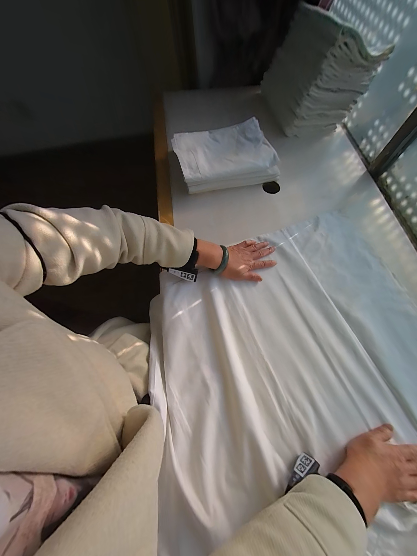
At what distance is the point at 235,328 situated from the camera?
44.2 centimetres

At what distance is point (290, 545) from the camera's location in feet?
0.691

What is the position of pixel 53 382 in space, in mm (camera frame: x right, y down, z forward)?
(-133, 89, 168)

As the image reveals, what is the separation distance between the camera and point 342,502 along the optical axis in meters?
0.259

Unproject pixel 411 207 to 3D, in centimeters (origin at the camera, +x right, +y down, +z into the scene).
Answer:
(59.2, -20.7, 57.3)

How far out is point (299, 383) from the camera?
0.401 meters

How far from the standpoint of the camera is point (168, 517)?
357mm

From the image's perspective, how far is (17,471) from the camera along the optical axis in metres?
0.138

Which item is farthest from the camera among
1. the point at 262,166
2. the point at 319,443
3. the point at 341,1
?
the point at 341,1

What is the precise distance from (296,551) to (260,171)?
700mm

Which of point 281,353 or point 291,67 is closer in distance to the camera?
point 281,353

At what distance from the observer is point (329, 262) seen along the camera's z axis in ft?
1.672

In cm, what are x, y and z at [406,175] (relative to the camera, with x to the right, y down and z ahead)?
(58.3, -30.1, 57.7)

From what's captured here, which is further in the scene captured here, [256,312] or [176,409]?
[256,312]

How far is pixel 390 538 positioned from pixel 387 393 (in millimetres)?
220

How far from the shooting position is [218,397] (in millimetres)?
381

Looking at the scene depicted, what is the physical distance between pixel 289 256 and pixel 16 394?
52.5 cm

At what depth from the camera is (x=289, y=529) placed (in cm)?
22.4

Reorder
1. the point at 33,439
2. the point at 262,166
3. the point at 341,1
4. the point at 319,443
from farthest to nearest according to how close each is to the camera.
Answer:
the point at 341,1 > the point at 262,166 > the point at 319,443 > the point at 33,439

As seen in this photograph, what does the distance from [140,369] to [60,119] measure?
1.225m

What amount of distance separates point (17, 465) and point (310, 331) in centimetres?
46.7

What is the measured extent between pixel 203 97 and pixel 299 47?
0.376 metres

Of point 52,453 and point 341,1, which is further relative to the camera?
point 341,1
